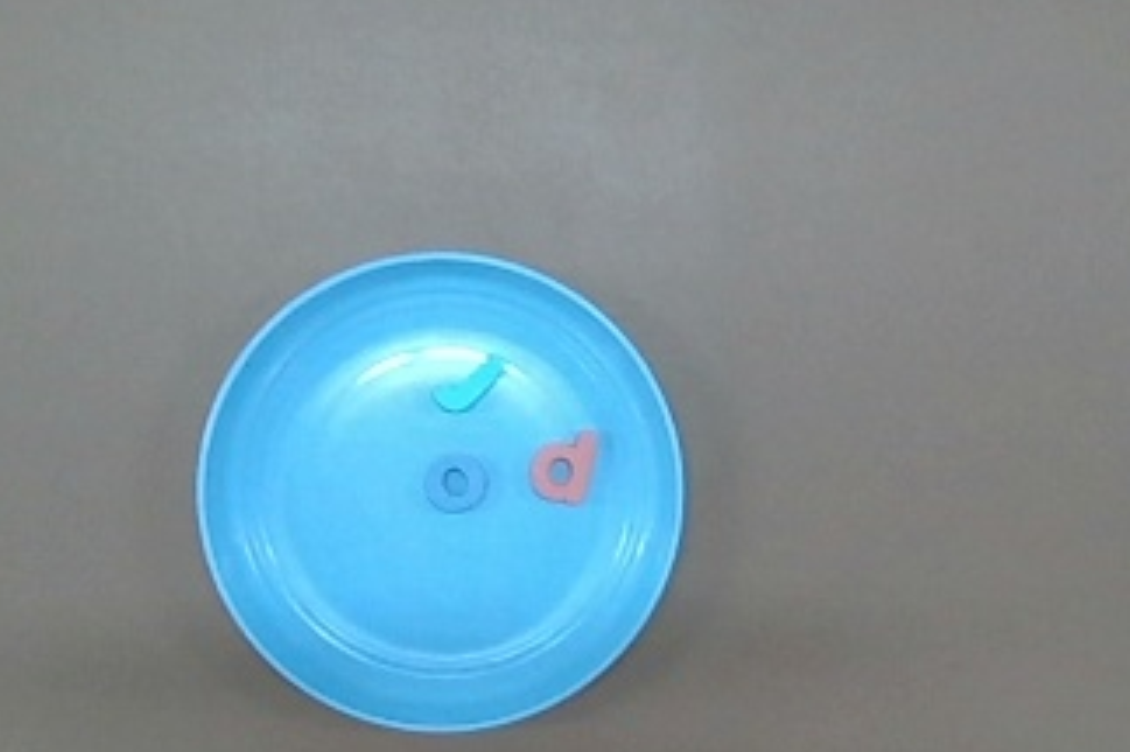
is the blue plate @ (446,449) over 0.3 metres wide No
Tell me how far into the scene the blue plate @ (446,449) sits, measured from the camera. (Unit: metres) 0.569 metres
